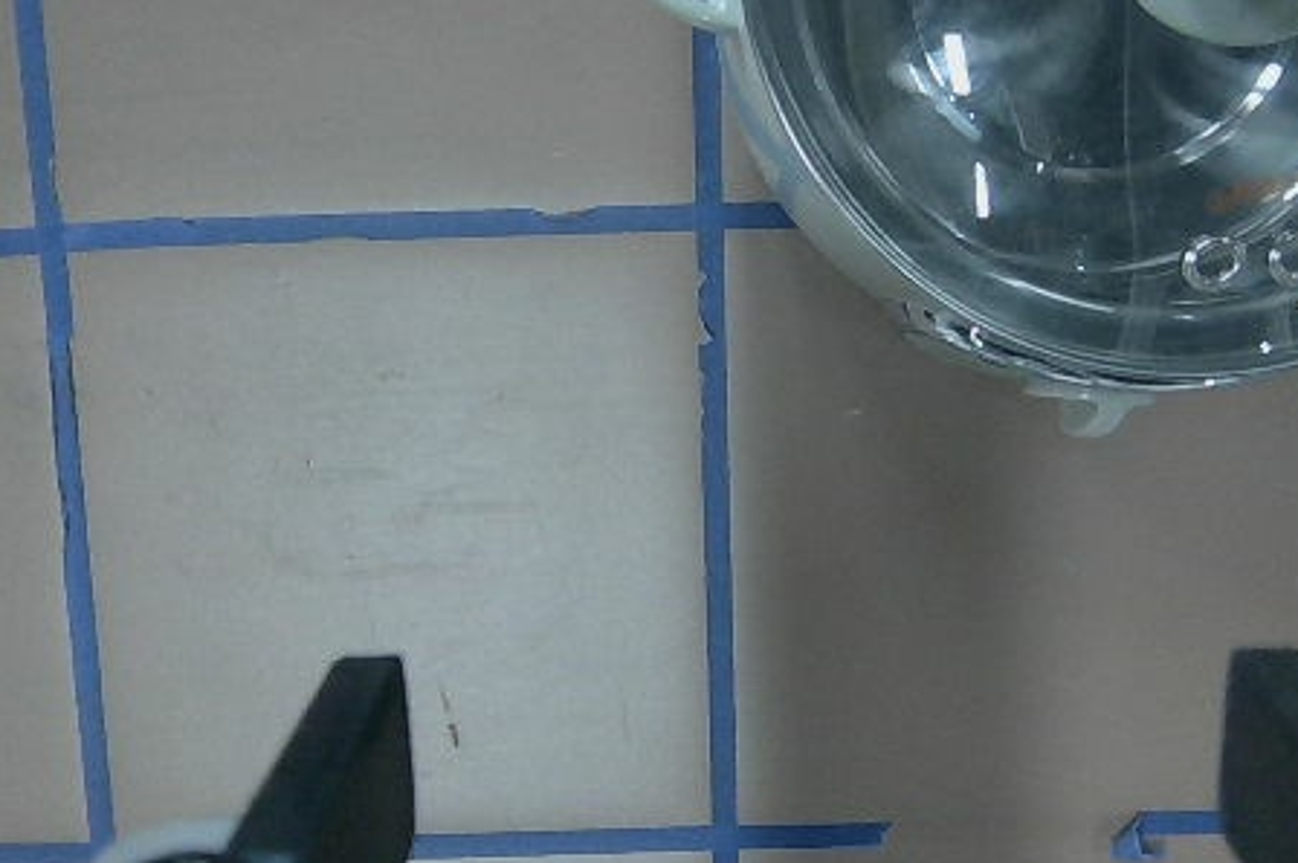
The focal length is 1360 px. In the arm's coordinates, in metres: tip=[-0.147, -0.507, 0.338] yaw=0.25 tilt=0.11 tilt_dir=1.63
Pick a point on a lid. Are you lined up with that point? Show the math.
Lid: pixel (1186, 4)
Where the gripper would land: (751, 380)
Gap right in the image ≈ 0.097 m
Gap up in the image ≈ 0.103 m
Image right, in the arm's axes = (cos(yaw), sin(yaw)) = (cos(0.25), sin(0.25)) = (0.969, 0.247)
Image up, in the arm's axes = (-sin(yaw), cos(yaw)) = (-0.247, 0.969)
Move = gap right · image right + gap up · image up = 0.097 · (0.969, 0.247) + 0.103 · (-0.247, 0.969) = (0.069, 0.124) m
Target = tip + move = (-0.147, -0.507) + (0.069, 0.124) = (-0.078, -0.383) m
Distance to move = √(0.069² + 0.124²) = 0.142 m
Lined up (within 0.02 m)? 0.142 ≥ 0.02, so no
